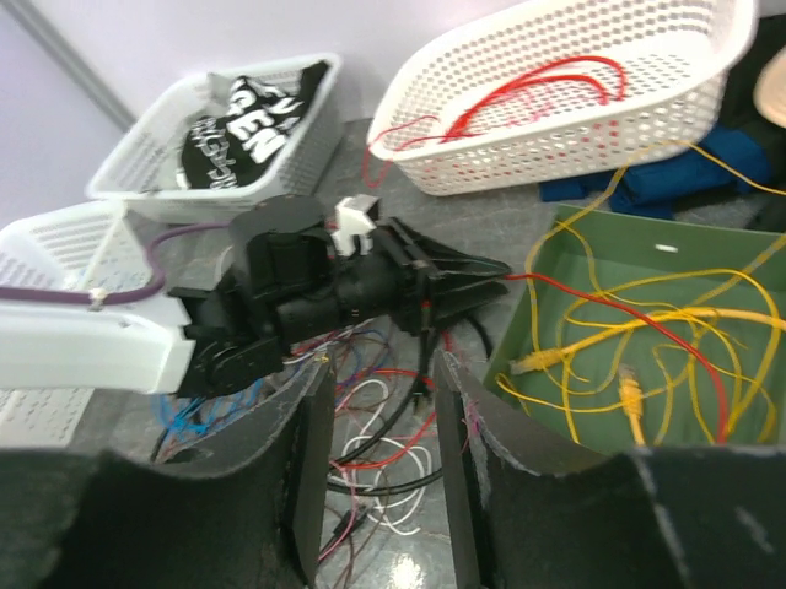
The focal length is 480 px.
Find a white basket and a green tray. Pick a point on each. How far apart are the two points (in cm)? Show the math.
White basket: at (676, 48), depth ≈ 50.3 cm
Green tray: at (623, 239), depth ≈ 41.2 cm
Difference in the image plane ≈ 23.7 cm
Depth difference = 50.3 - 41.2 = 9.1 cm
Total distance = √(difference in the image plane² + depth difference²) = √(23.7² + 9.1²) = 25.4 cm
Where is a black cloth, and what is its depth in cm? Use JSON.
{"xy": [230, 150], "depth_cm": 58.0}
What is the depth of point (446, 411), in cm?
11.4
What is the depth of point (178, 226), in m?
0.730
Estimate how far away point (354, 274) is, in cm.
39.0
